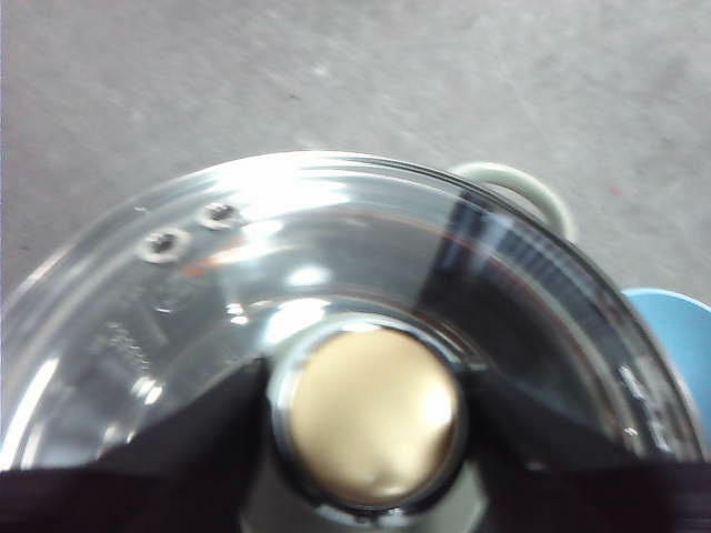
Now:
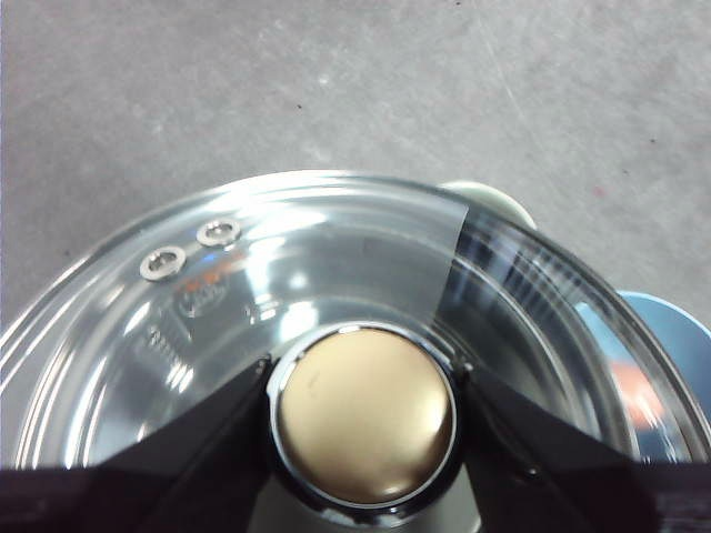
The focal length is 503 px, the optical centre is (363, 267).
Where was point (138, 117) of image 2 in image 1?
[115, 102]
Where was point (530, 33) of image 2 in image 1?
[535, 30]
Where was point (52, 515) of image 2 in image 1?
on the gripper
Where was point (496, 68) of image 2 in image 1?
[501, 63]
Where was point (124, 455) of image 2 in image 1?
on the gripper
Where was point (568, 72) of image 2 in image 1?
[576, 70]
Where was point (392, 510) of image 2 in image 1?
moved
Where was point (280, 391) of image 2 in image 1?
moved
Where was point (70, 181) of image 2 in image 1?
[36, 169]
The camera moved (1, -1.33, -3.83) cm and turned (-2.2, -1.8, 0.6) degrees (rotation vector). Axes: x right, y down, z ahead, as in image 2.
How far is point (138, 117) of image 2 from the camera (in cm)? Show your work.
In image 1: (115, 102)
Lens distortion: small
Corrected for the turn = (115, 102) rotated by (2.2, 1.8, -0.6) degrees = (129, 86)
Shift in y = 86 − 117 = -31 px
Pixels from centre = 86 − 267 = -181 px
Depth = (focal length × move down − pixels from centre × move ahead) / shift = (503 × (-1.33) − (-181) × (-3.83)) / (-31) = (-668.99 − 693.23) / (-31) = -1362.22 / (-31) = 43.9 cm
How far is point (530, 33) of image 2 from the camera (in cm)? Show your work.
In image 1: (535, 30)
Lens distortion: small
Corrected for the turn = (535, 30) rotated by (2.2, 1.8, -0.6) degrees = (554, 1)
Shift in y = 1 − 33 = -32 px
Pixels from centre = 1 − 267 = -266 px
Depth = (focal length × move down − pixels from centre × move ahead) / shift = (503 × (-1.33) − (-266) × (-3.83)) / (-32) = (-668.99 − 1018.78) / (-32) = -1687.77 / (-32) = 52.7 cm
